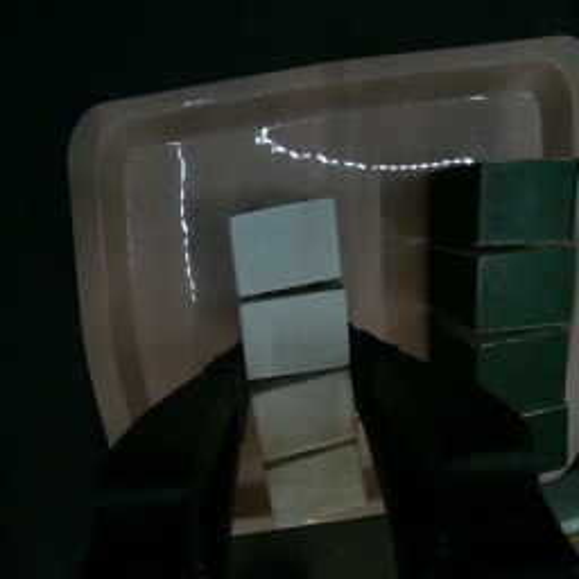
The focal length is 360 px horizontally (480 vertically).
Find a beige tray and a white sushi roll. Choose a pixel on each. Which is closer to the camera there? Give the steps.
Beige tray: pixel (136, 249), depth ≈ 14.8 cm
White sushi roll: pixel (290, 306), depth ≈ 11.4 cm
Compare the depths: 11.4 < 14.8
Closer: white sushi roll
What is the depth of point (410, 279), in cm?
15.1
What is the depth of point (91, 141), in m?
0.13
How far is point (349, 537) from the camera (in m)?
0.17
